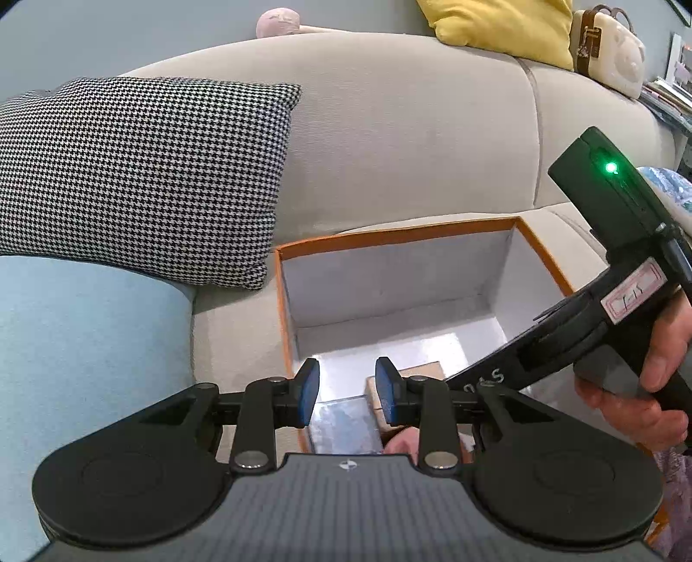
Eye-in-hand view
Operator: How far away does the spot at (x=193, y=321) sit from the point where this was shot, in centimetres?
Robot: Approx. 32.2cm
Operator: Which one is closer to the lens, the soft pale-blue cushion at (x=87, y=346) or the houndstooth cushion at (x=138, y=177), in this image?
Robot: The soft pale-blue cushion
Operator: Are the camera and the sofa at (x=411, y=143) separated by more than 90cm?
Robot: No
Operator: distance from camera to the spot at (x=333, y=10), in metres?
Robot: Approx. 0.416m
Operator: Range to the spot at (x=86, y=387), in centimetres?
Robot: Approx. 17.2cm
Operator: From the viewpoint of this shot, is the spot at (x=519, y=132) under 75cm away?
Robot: Yes
